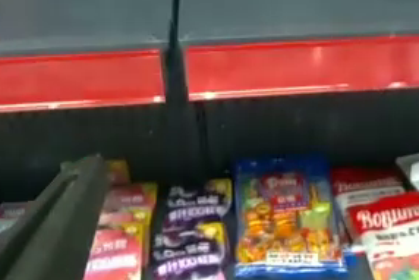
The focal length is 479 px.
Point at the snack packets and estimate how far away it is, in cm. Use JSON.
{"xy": [289, 221], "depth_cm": 72.1}
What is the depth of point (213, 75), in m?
0.37
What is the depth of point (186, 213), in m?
0.76
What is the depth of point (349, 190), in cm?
78.3
